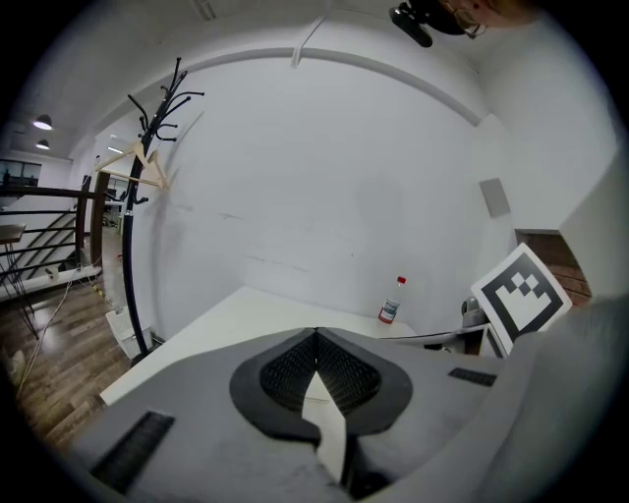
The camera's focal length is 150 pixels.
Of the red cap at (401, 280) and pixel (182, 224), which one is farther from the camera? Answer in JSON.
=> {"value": "pixel (182, 224)"}
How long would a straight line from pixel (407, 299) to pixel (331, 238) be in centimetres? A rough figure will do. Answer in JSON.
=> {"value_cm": 48}
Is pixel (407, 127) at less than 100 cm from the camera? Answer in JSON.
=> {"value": true}
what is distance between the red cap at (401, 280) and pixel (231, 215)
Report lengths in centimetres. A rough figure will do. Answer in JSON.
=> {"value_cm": 79}
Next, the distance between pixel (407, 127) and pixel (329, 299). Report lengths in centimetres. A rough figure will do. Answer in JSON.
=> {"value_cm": 97}
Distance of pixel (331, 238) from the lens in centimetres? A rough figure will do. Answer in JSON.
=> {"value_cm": 63}
